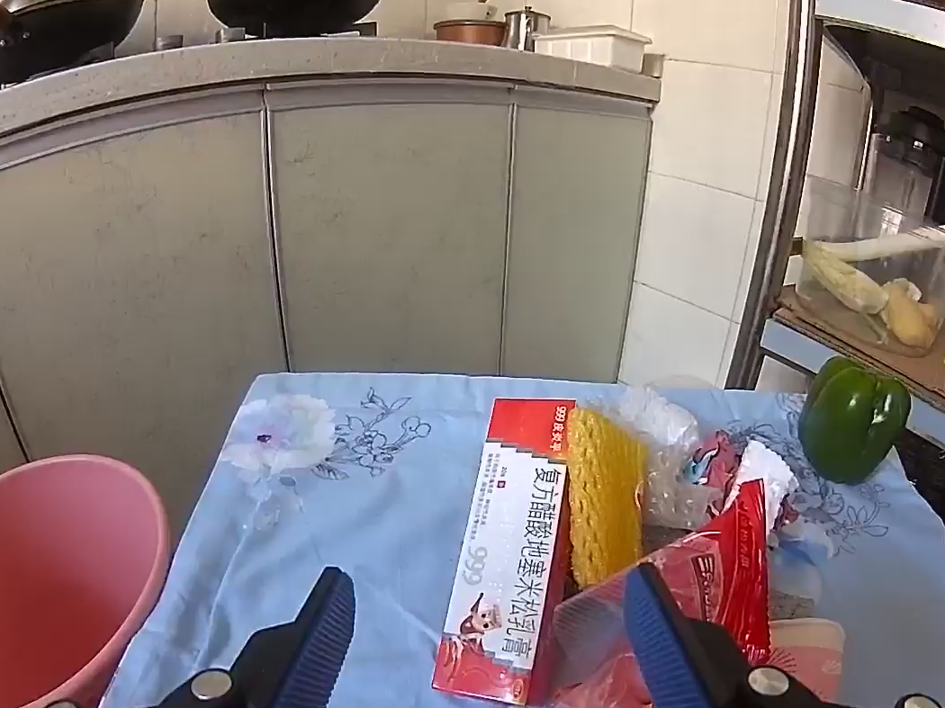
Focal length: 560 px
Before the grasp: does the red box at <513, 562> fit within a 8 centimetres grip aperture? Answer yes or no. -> Yes
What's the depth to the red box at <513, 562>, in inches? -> 8.7 inches
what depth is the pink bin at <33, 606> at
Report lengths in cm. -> 31.3 centimetres
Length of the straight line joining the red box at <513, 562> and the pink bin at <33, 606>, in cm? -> 39.3 centimetres
